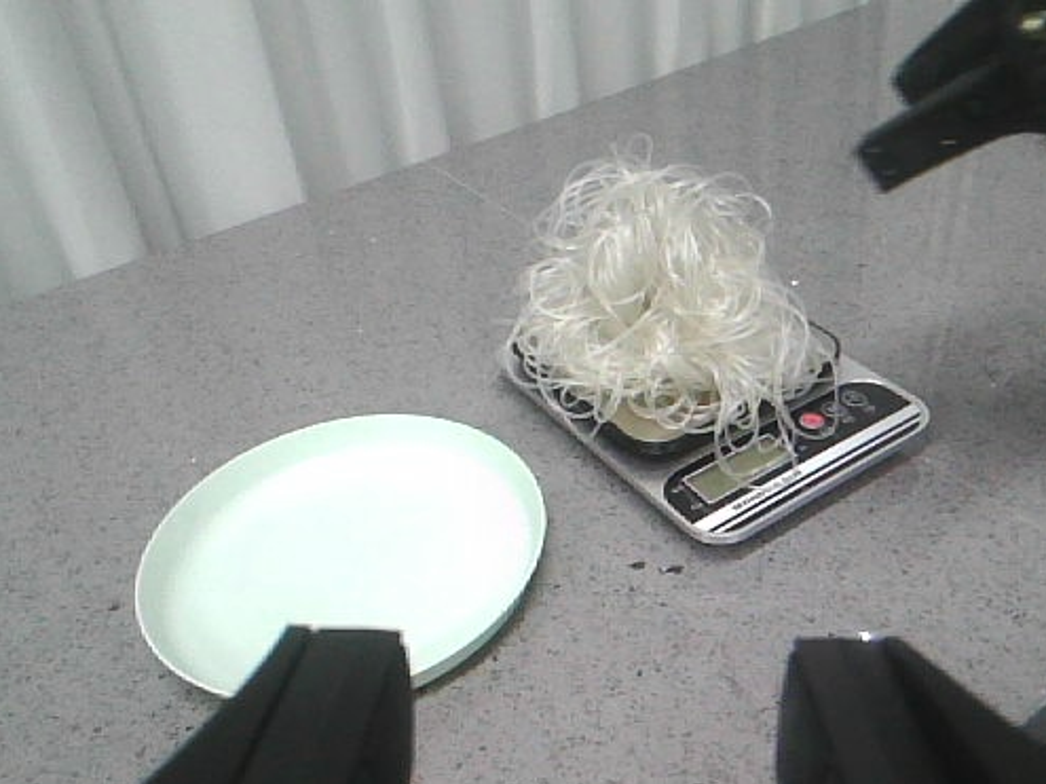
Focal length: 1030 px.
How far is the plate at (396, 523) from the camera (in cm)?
46.7
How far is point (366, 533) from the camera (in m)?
0.496
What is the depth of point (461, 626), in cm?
43.5
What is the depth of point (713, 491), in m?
0.479
